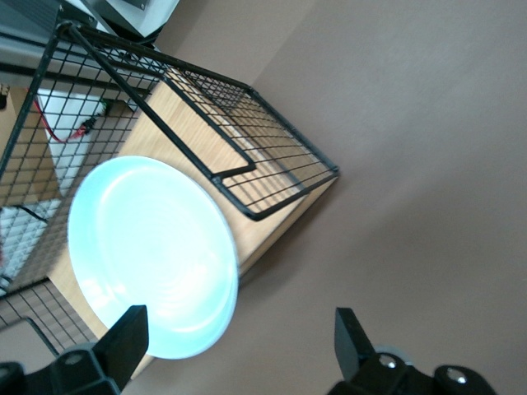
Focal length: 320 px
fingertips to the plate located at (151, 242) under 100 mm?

No.

